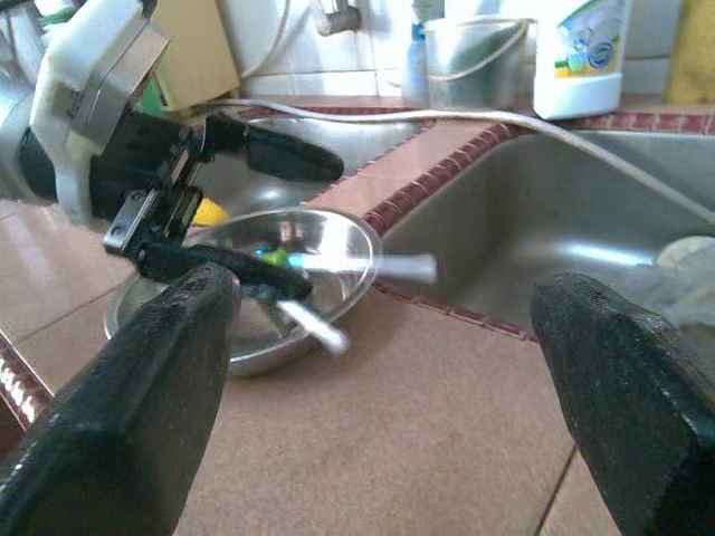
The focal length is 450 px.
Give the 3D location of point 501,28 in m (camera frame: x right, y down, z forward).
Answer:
(0.142, -0.229, 0.442)

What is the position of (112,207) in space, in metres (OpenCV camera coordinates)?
(-0.116, -0.025, 0.212)

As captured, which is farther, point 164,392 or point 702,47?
point 702,47

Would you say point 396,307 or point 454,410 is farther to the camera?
point 396,307

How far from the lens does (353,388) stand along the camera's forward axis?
20.4 centimetres

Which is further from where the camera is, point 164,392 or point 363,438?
point 363,438

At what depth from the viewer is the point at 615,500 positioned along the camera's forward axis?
0.072m

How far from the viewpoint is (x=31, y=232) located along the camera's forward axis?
45.9cm

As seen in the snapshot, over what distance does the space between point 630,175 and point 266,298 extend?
37.8 cm

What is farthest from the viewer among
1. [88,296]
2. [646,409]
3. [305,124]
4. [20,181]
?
[305,124]

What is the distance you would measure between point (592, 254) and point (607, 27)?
0.223 meters

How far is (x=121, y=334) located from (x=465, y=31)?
1.579ft

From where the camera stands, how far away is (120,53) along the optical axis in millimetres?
167

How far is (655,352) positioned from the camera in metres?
0.064

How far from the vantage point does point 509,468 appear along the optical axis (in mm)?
159

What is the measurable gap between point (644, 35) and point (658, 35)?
1.2 centimetres

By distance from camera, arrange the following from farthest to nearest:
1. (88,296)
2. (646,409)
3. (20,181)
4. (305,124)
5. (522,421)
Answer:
(305,124) > (88,296) > (20,181) > (522,421) > (646,409)

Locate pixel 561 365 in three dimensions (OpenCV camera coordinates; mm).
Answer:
(40, 21, 88)

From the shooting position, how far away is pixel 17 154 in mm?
199

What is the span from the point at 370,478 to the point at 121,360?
0.128 m

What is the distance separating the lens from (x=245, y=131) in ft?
0.840

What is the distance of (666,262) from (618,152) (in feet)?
0.383

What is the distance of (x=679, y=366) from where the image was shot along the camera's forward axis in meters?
0.061
